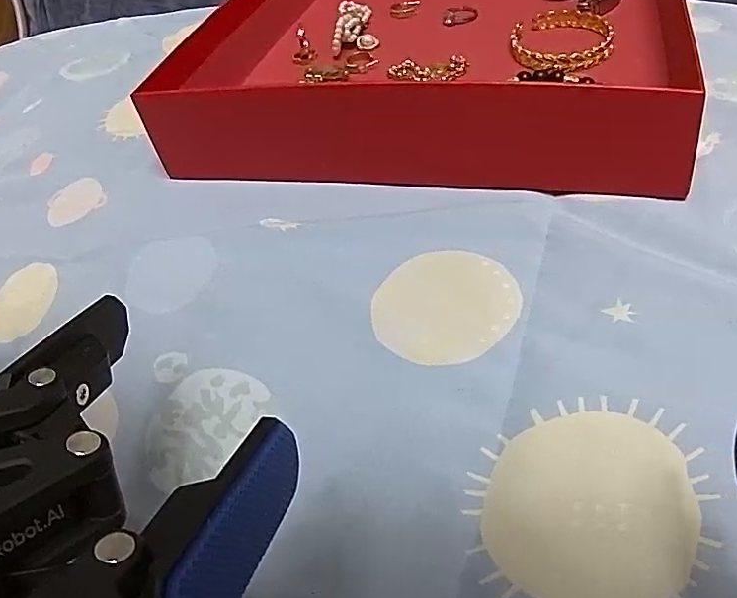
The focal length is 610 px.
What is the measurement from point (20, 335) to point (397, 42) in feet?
0.838

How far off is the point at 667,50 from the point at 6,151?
42.0 centimetres

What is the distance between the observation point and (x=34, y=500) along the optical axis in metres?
0.092

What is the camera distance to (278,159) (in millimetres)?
257

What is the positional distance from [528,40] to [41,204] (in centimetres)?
28.8

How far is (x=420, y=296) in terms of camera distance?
0.211 metres

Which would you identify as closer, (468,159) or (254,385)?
(254,385)

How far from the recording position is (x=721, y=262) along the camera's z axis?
0.619ft

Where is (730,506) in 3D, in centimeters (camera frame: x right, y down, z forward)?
(9.5, 6.0, 13.9)

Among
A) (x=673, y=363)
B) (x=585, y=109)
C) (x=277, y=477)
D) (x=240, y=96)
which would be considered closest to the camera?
(x=277, y=477)

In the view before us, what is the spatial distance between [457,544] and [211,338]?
11.5 centimetres

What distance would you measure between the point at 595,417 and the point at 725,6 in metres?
0.297

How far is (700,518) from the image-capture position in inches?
5.49

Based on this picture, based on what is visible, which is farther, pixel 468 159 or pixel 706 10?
pixel 706 10

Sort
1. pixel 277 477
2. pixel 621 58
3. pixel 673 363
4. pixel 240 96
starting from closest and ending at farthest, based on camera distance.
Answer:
1. pixel 277 477
2. pixel 673 363
3. pixel 240 96
4. pixel 621 58

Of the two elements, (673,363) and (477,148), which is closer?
(673,363)

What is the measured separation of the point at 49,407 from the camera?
0.114 m

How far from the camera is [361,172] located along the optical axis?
0.249 metres

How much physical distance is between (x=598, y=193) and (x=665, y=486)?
0.119m

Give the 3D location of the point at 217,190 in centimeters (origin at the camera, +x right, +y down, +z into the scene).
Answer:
(-7.1, -4.8, 27.4)

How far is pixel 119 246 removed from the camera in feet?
0.868

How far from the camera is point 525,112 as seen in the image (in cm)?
20.1

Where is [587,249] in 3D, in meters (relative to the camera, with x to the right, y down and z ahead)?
(0.078, -0.018, 0.207)
